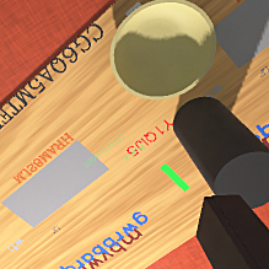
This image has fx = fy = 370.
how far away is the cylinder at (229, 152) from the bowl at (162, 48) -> 9.4 centimeters
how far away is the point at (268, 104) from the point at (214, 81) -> 5.7 centimeters
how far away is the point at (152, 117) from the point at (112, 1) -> 11.0 centimeters
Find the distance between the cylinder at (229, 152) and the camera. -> Around 27.7 centimeters.
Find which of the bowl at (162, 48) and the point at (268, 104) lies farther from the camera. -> Looks like the point at (268, 104).
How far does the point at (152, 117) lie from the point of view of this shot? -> I'd estimate 34.3 centimeters.
